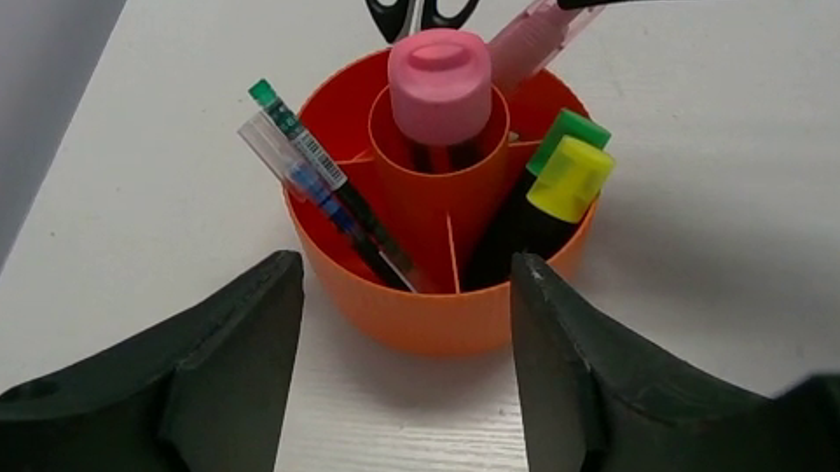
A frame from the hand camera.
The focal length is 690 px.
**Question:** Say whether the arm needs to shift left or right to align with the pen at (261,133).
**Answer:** left

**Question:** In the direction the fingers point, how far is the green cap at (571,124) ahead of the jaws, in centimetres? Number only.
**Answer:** 13.2

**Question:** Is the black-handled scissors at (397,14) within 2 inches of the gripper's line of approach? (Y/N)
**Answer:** N

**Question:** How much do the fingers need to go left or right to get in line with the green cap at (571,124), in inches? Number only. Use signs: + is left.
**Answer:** -2.7

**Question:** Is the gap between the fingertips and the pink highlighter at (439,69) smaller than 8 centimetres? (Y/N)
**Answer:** N

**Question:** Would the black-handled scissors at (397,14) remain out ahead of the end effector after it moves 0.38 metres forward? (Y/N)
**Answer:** N

